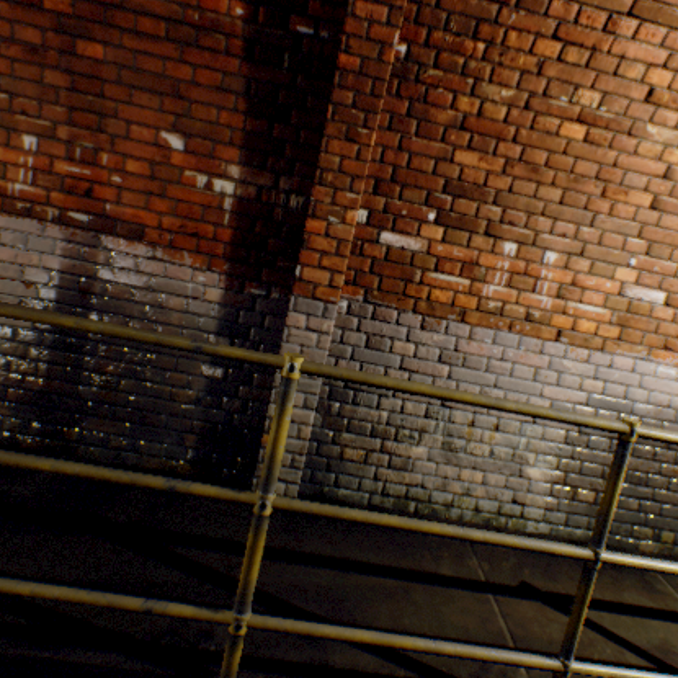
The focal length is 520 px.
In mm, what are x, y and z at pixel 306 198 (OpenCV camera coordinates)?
(-185, -833, 3003)

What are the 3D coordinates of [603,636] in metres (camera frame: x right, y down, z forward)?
(1.34, 1.47, 2.72)

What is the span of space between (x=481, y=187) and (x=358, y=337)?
1165 millimetres

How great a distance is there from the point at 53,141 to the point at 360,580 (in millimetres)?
2882

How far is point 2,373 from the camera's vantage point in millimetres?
3265

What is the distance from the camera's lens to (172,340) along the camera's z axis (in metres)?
1.79

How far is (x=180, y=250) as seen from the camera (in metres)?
3.09

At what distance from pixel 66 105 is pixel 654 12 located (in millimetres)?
3118

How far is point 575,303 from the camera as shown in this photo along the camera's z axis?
319 cm

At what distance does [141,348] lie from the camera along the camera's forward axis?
10.6 feet

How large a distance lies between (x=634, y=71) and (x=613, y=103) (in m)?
0.18

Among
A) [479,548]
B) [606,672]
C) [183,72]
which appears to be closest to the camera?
[606,672]

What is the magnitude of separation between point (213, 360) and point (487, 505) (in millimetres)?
2010

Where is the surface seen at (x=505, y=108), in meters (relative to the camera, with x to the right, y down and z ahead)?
(0.93, -1.29, 2.74)

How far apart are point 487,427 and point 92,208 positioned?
2.74 m

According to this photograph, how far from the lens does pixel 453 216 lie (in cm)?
303

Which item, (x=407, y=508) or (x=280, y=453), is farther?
(x=407, y=508)

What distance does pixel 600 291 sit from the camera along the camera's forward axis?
3.17 m

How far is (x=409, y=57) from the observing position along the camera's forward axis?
2.63m

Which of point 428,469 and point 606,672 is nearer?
point 606,672

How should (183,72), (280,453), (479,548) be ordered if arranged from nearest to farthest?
(280,453) → (183,72) → (479,548)

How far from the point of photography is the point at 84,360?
325cm

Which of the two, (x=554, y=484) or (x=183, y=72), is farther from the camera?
(x=554, y=484)
